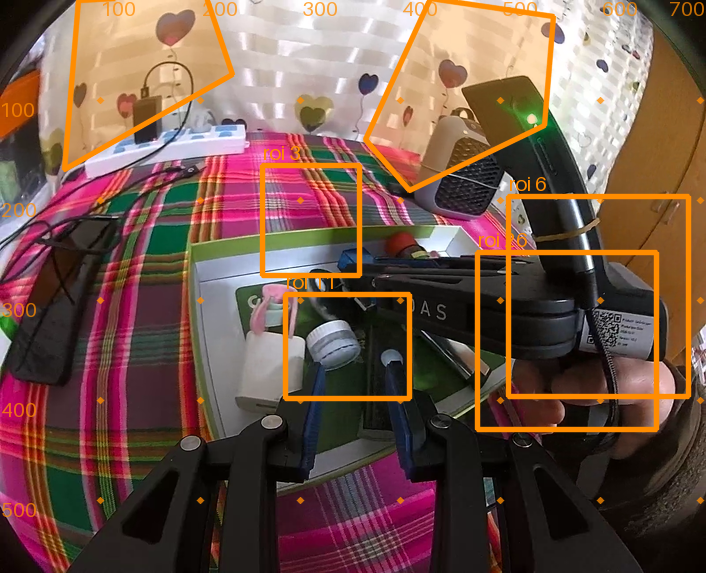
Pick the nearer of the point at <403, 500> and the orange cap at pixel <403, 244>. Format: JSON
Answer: {"value": "point at <403, 500>"}
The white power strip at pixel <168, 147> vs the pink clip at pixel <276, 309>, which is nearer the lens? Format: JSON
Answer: {"value": "pink clip"}
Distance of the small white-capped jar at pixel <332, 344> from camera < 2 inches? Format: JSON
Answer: {"value": false}
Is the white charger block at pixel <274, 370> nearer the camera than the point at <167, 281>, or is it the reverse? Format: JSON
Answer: {"value": "white charger block at pixel <274, 370>"}
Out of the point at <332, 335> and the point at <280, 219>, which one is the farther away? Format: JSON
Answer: {"value": "point at <280, 219>"}
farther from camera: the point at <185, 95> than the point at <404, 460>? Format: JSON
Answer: {"value": true}
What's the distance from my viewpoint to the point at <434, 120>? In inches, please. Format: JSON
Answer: {"value_in": 18.4}
